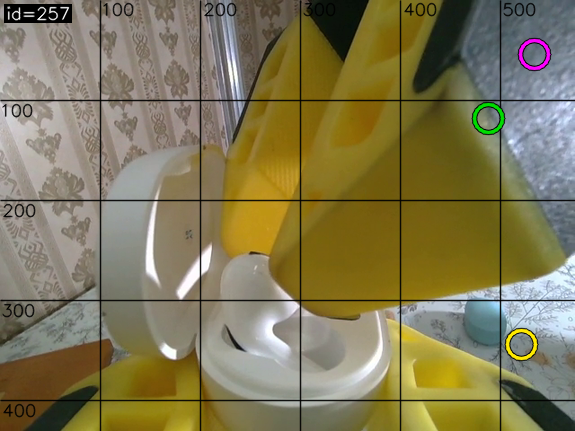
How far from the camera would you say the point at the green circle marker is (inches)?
1.5 inches
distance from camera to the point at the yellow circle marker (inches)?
15.1 inches
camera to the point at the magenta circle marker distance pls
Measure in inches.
1.6 inches
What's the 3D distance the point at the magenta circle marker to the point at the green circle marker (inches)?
0.4 inches
